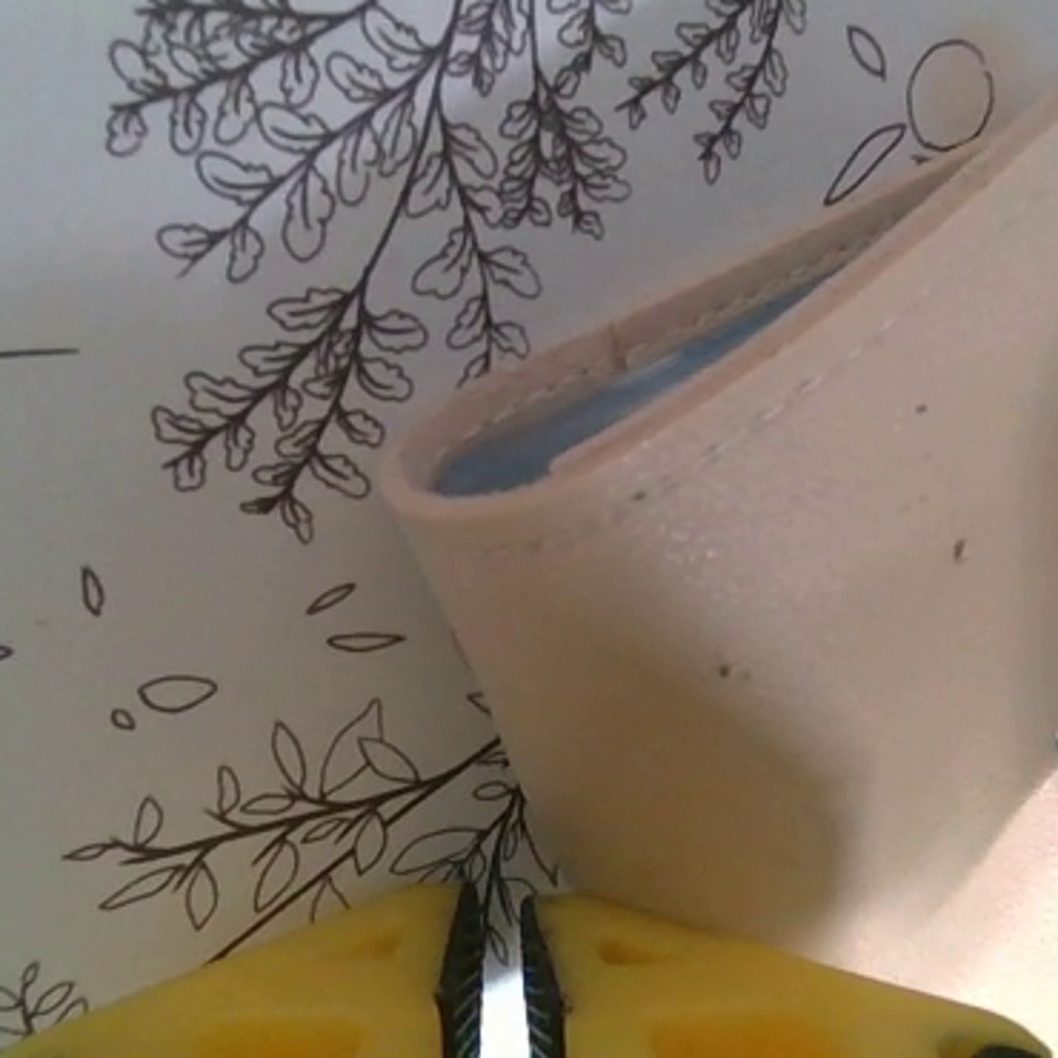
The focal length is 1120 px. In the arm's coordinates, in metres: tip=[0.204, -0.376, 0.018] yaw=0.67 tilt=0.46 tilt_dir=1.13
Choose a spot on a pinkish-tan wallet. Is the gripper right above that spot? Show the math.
Pinkish-tan wallet: pixel (793, 547)
Where the gripper would land: (510, 918)
Error right in the picture ~ 0.011 m
Error up in the picture ~ 0.037 m
Picture right, in the arm's axes = (cos(yaw), sin(yaw)) = (cos(0.67), sin(0.67)) = (0.784, 0.621)
Picture up, in the arm's axes = (-sin(yaw), cos(yaw)) = (-0.621, 0.784)
Move = error right * picture right + error up * picture up = 0.011 * (0.784, 0.621) + 0.037 * (-0.621, 0.784) = (-0.014, 0.036) m
Target = tip + move = (0.204, -0.376) + (-0.014, 0.036) = (0.190, -0.340) m
Distance to move = sqrt((-0.014)**2 + 0.036**2) = 0.039 m
Lined up (within 0.02 m)? 0.039 >= 0.02, so no
